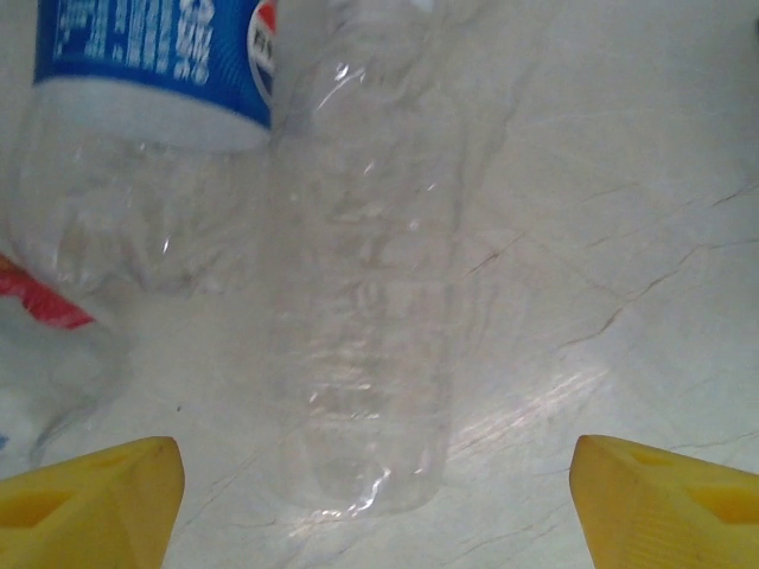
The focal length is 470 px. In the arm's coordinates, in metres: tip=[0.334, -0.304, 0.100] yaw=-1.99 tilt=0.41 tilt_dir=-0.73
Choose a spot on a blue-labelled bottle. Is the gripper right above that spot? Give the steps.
Blue-labelled bottle: pixel (154, 59)
Where the gripper would land: (346, 369)
Offset right in the picture ≈ -0.044 m
Offset up in the picture ≈ 0.084 m
Picture right, in the arm's axes = (cos(yaw), sin(yaw)) = (cos(-1.99), sin(-1.99)) = (-0.407, -0.913)
Picture up, in the arm's axes = (-sin(yaw), cos(yaw)) = (0.913, -0.407)
Move = offset right × picture right + offset up × picture up = -0.044 × (-0.407, -0.913) + 0.084 × (0.913, -0.407) = (0.095, 0.006) m
Goal = tip + move = (0.334, -0.304) + (0.095, 0.006) = (0.429, -0.298) m
Length of the move = √(0.095² + 0.006²) = 0.095 m
Lined up (within 0.02 m)? 0.095 ≥ 0.02, so no
